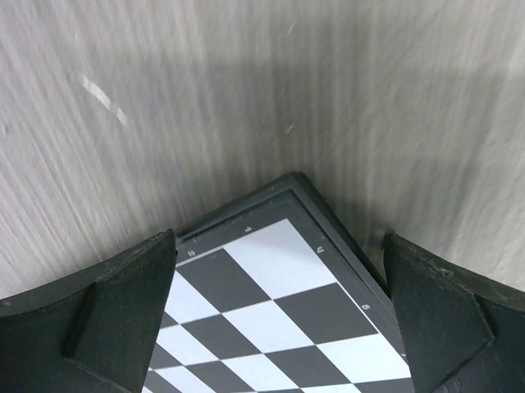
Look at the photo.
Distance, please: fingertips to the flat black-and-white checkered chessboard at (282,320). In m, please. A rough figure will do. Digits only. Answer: 0.06
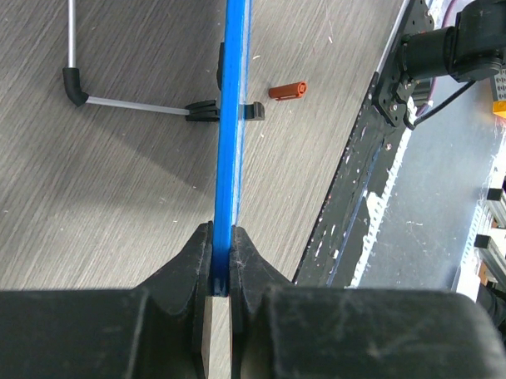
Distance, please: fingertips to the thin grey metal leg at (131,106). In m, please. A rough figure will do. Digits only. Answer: 0.17
